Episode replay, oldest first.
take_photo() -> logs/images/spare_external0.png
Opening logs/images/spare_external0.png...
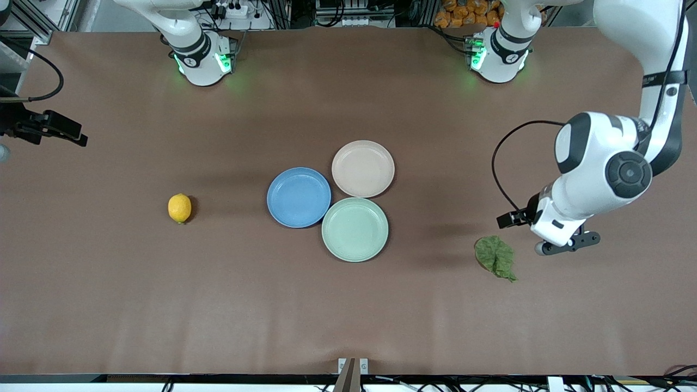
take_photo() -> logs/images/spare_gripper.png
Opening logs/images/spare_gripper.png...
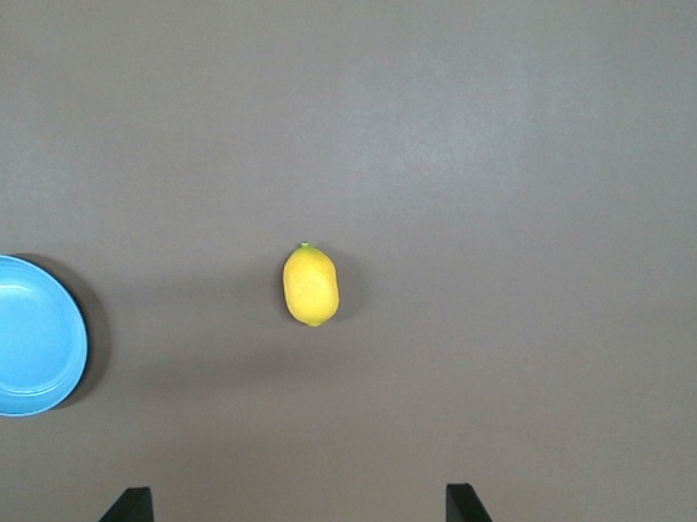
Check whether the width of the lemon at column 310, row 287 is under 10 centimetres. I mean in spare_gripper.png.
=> yes
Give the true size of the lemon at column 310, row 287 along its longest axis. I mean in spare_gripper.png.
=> 9.5 centimetres
